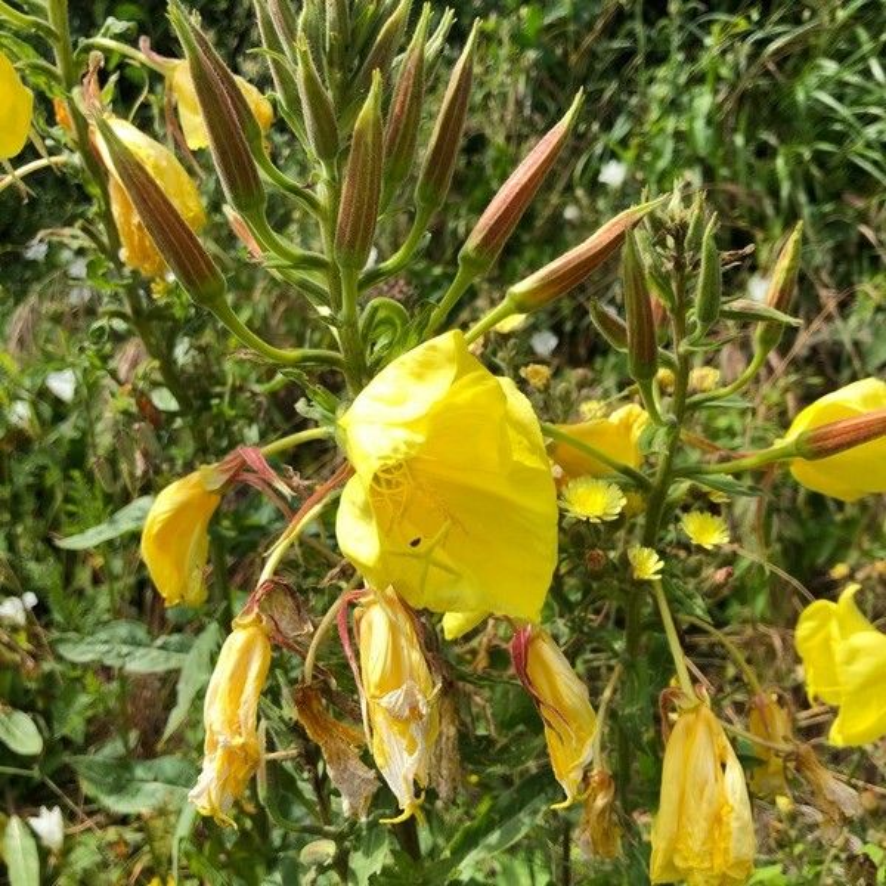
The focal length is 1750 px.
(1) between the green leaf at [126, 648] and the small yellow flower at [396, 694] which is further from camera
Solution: green leaf
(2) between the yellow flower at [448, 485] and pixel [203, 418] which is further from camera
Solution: pixel [203, 418]
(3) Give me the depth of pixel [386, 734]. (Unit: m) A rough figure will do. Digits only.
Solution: 0.39
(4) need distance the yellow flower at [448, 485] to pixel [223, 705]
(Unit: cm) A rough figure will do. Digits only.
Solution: 7
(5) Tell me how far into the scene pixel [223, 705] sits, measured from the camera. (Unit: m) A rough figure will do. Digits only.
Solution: 0.40
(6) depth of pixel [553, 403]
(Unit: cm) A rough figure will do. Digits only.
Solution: 57
